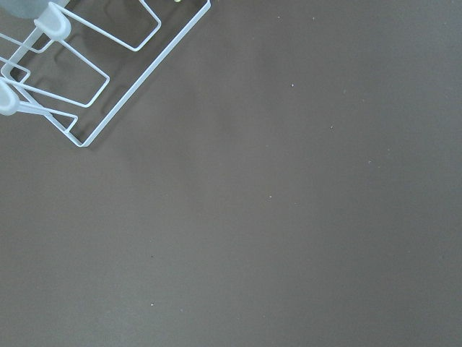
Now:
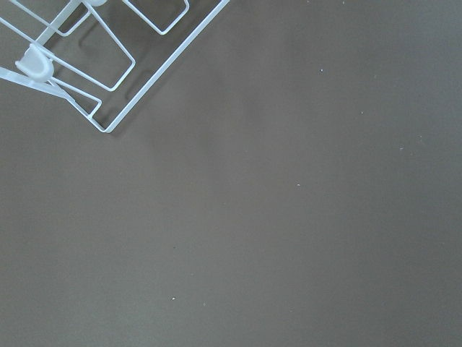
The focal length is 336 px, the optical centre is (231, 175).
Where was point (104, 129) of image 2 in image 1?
[81, 144]
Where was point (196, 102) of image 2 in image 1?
[170, 116]
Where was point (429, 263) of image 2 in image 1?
[396, 270]
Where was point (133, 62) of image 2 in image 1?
[107, 79]
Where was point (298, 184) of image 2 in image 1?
[270, 196]
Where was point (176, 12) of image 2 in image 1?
[148, 29]
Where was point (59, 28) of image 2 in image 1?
[32, 46]
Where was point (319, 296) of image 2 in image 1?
[291, 302]
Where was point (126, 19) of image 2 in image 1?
[100, 35]
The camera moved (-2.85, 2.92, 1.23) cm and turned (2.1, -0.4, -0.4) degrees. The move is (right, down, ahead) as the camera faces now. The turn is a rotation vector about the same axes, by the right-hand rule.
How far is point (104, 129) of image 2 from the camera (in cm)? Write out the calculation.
Same point in image 1: (81, 144)
Lens distortion: small
Without the rotation = (81, 144) rotated by (-2.1, 0.4, 0.4) degrees = (84, 155)
Disparity in y = 155 - 129 = 26 px
Pixels from centre = 155 - 175 = -20 px
Depth = (focal length * move down - pixels from centre * move ahead) / disparity = (336 * 2.92 - (-20) * 1.23) / 26 = (981.12 - (-24.6)) / 26 = 1005.72 / 26 = 38.7 cm
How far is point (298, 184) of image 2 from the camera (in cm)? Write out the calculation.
Same point in image 1: (270, 196)
Lens distortion: small
Without the rotation = (270, 196) rotated by (-2.1, 0.4, 0.4) degrees = (272, 209)
Disparity in x = 272 - 298 = -26 px
Pixels from centre = 272 - 231 = 41 px
Depth = (focal length * move right - pixels from centre * move ahead) / disparity = (336 * (-2.85) - 41 * 1.23) / (-26) = (-957.6 - 50.43) / (-26) = -1008.03 / (-26) = 38.8 cm
